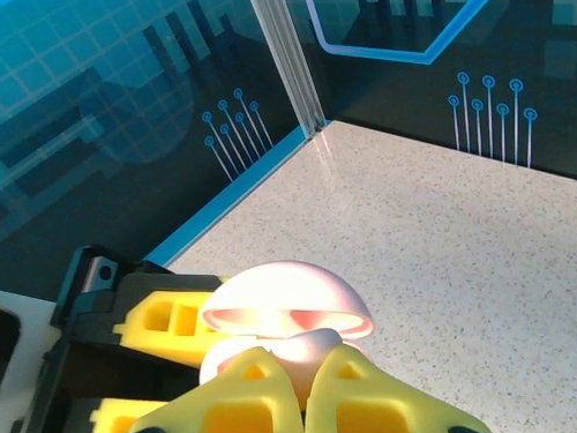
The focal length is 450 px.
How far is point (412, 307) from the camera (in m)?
0.531
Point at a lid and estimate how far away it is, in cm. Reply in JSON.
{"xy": [277, 298], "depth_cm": 11.7}
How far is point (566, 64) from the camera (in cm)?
50.5
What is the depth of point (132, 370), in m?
0.172
